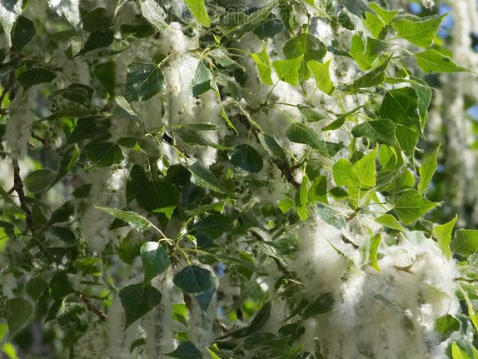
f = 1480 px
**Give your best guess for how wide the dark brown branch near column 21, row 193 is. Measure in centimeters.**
0.9 centimeters.

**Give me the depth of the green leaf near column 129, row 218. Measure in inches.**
59.9 inches.

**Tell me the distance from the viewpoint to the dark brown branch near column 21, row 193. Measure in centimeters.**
190.0 centimeters.

